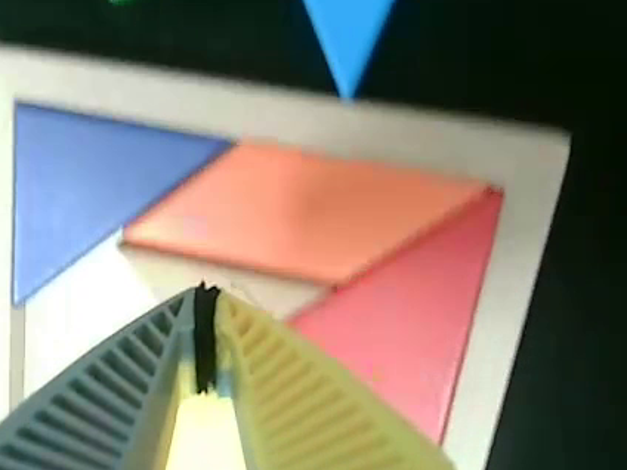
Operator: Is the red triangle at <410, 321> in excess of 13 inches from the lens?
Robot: No.
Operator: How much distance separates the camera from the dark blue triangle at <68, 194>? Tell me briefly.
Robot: Its depth is about 5.6 inches.
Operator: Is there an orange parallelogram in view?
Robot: Yes.
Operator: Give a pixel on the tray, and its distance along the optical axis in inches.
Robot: <527, 231>, 5.3 inches
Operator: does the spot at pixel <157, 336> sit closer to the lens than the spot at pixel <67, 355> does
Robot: Yes.
